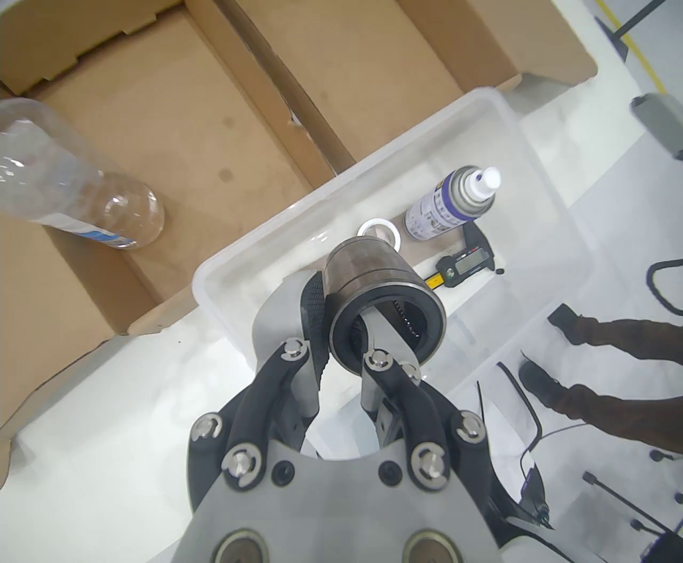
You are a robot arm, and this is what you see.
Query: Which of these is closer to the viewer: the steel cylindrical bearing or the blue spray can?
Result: I'd say the steel cylindrical bearing.
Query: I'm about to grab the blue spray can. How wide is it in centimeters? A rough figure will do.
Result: 4 cm wide.
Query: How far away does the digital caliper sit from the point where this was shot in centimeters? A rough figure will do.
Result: Roughly 29 cm.
